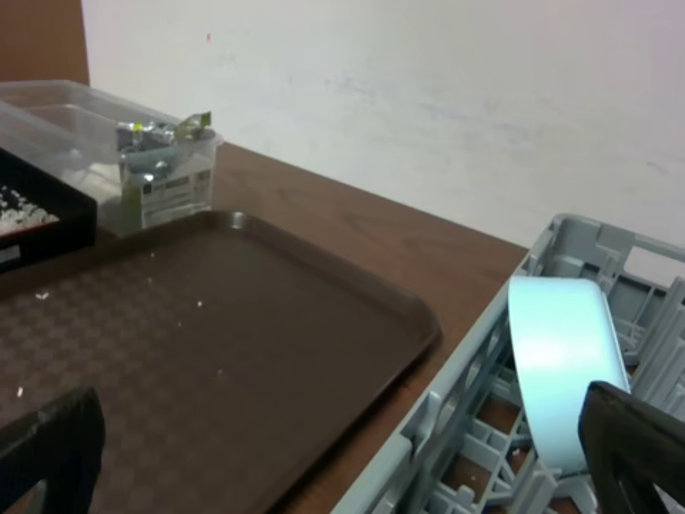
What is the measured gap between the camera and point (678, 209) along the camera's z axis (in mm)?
502

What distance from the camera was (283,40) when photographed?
69.2cm

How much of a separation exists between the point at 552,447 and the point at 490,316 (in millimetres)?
78

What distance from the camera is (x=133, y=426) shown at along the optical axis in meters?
0.287

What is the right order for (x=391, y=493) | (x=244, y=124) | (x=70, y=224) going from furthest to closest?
1. (x=244, y=124)
2. (x=70, y=224)
3. (x=391, y=493)

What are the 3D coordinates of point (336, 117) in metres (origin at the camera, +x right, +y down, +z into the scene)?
(-0.009, -0.207, 0.689)

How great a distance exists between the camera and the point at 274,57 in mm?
709

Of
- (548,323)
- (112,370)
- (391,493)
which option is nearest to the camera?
(391,493)

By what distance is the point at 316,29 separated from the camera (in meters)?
0.657

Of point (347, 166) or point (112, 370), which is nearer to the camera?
point (112, 370)

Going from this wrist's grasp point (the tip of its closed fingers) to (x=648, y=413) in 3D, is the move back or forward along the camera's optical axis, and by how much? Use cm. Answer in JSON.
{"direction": "back", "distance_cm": 1.9}

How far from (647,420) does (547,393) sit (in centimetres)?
16.4

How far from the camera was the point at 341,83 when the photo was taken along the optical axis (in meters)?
0.665

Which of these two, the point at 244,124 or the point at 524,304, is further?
the point at 244,124

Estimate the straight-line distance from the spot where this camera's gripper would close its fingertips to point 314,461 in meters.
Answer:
0.209

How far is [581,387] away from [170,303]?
317mm

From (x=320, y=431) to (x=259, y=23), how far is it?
2.066 feet

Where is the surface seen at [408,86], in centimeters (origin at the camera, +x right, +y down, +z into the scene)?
(8.9, -22.7, 61.4)

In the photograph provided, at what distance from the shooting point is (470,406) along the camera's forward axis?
28.9cm

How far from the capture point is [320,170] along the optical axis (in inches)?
28.97

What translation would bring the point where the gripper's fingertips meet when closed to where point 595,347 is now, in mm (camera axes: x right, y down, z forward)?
(125, 10, 132)

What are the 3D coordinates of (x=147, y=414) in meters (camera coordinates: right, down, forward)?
(-0.124, 0.101, 0.295)

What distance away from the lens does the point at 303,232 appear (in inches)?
21.94

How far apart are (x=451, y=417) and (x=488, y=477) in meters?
0.072

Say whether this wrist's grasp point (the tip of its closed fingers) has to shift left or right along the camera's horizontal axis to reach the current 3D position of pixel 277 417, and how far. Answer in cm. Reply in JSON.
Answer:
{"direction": "left", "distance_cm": 4.3}

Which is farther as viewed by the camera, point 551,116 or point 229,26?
point 229,26

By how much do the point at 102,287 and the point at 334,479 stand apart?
261mm
